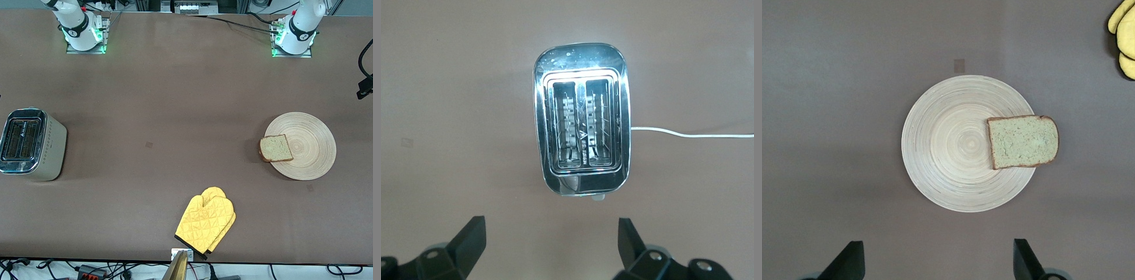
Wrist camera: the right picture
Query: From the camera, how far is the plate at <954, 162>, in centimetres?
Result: 57.9 centimetres
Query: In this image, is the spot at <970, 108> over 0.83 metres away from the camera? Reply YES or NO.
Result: NO
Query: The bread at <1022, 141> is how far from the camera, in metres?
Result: 0.528 metres
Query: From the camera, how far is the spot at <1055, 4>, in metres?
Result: 0.543 metres
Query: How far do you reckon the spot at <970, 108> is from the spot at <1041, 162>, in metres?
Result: 0.190 metres
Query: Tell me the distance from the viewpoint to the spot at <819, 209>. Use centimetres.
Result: 61.2 centimetres
